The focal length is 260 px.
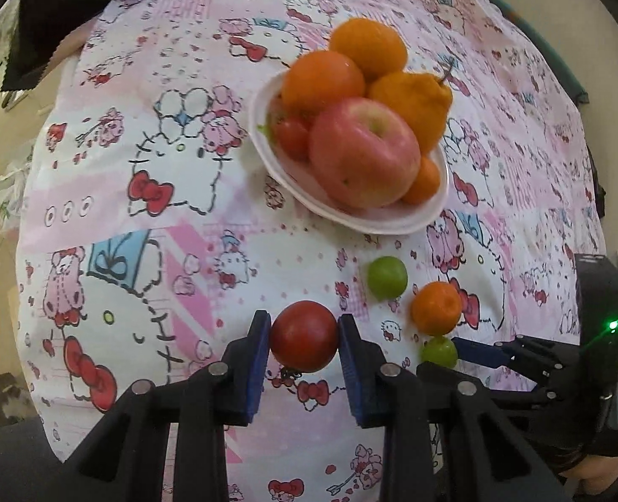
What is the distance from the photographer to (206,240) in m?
0.163

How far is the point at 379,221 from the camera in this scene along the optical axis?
194 mm

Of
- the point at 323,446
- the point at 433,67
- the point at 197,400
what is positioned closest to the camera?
the point at 197,400

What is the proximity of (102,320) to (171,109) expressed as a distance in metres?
0.181

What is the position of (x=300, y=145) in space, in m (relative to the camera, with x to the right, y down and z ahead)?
(-0.006, -0.082, 0.190)

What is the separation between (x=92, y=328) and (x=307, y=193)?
0.607 ft

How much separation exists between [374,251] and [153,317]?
6.78 inches

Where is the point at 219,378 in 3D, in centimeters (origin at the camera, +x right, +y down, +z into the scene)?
(-2.7, 3.9, 7.0)

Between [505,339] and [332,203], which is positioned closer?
[332,203]

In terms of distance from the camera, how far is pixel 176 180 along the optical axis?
171mm

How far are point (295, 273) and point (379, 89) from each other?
17.1 cm

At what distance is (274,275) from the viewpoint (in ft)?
0.584

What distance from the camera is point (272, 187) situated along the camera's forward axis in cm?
19.3

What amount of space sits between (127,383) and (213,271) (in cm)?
10.3

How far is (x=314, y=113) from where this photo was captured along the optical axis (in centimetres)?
18.3

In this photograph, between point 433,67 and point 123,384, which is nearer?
point 123,384

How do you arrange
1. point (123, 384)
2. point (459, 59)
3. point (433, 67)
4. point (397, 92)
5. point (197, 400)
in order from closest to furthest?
point (197, 400), point (123, 384), point (397, 92), point (433, 67), point (459, 59)

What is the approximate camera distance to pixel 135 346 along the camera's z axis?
5.27 inches

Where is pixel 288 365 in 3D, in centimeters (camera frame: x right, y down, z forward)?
(-0.9, 5.4, 11.4)

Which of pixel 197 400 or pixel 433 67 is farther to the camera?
pixel 433 67

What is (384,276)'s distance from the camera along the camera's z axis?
18.6 cm

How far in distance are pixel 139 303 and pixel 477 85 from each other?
591 mm

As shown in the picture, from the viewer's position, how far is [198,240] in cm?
16.1
